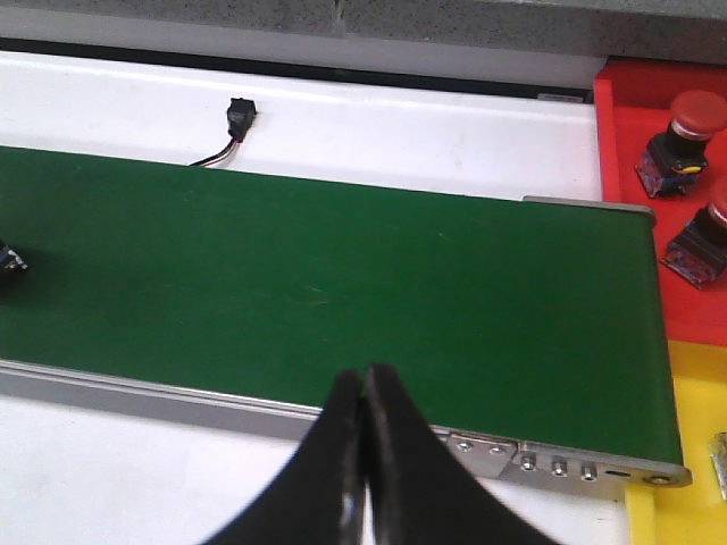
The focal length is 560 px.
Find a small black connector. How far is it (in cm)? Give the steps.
Location: (241, 112)
Endpoints: (241, 98), (241, 141)
Size in the image = 141 − 98 = 43 px
True size ≈ 3.9 cm
Depth = focal length × true size ÷ size in the image = 560 × 3.9 ÷ 43 = 50.8 cm
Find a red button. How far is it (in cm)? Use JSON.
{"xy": [698, 110], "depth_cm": 36.9}
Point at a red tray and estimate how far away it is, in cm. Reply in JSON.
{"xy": [637, 91], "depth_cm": 46.3}
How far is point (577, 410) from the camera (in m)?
0.277
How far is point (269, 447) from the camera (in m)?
0.340
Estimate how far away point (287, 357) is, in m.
0.298
